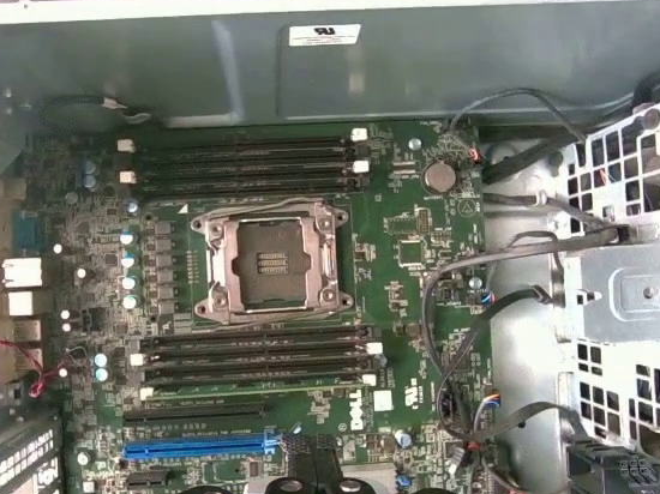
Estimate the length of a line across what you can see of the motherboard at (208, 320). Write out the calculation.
Actual span ≈ 24.6 cm
Endpoints: (40, 336), (419, 301)
Span in the image = √((419 − 40)² + (336 − 301)²) = 381 px
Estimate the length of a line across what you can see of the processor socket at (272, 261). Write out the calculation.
Actual span ≈ 8.2 cm
Endpoints: (208, 265), (335, 258)
Span in the image = √((335 − 208)² + (265 − 258)²) = 127 px
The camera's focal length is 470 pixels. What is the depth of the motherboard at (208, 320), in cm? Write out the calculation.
Distance = focal length × actual span ÷ span in the image = 470 × 24.6 ÷ 381 = 30.3 cm
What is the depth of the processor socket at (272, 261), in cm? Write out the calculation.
Distance = focal length × actual span ÷ span in the image = 470 × 8.2 ÷ 127 = 30.3 cm
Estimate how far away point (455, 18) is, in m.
0.193
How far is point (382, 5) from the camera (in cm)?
16.8
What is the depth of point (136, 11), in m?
0.165
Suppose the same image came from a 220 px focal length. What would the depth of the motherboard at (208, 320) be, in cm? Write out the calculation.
Distance = focal length × actual span ÷ span in the image = 220 × 24.6 ÷ 381 = 14.2 cm
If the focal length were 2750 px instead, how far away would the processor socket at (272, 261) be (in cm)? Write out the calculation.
Distance = focal length × actual span ÷ span in the image = 2750 × 8.2 ÷ 127 = 177.6 cm
